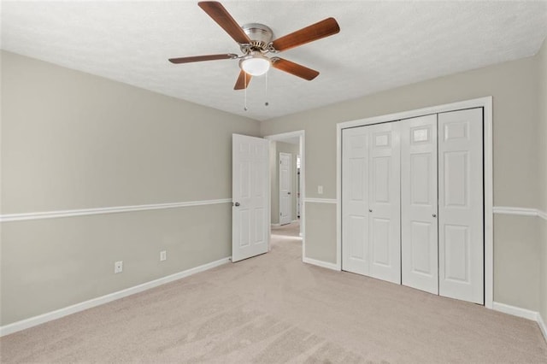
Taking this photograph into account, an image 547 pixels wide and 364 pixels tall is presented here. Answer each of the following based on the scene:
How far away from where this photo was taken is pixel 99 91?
2.87 m

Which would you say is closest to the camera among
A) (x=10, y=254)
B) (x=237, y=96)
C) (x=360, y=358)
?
(x=360, y=358)

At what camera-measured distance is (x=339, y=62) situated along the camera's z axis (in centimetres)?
258

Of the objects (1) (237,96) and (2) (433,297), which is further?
(1) (237,96)

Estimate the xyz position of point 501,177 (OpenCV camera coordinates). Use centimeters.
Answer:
(227, -5, 263)

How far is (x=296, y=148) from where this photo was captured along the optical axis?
8258 mm

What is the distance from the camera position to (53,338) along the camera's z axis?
7.32 feet

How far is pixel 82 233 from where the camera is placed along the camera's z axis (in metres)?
2.75

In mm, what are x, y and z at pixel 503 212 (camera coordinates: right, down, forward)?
(2279, 300, 2611)

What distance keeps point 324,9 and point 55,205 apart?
2941mm

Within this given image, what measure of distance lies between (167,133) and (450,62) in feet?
10.9

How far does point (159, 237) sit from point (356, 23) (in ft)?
10.4

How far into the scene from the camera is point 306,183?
423 cm

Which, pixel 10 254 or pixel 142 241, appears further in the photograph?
pixel 142 241

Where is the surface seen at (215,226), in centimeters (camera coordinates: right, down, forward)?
(-90, 70, 410)

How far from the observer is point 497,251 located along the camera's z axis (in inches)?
104

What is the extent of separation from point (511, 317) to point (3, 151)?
4.86 meters

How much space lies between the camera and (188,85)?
10.2 ft

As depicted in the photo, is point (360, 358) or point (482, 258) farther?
point (482, 258)

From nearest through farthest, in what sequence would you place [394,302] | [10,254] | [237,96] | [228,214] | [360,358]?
[360,358] < [10,254] < [394,302] < [237,96] < [228,214]

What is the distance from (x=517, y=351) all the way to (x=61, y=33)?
169 inches

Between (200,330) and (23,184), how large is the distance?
6.78 ft

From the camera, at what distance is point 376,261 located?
11.6 feet
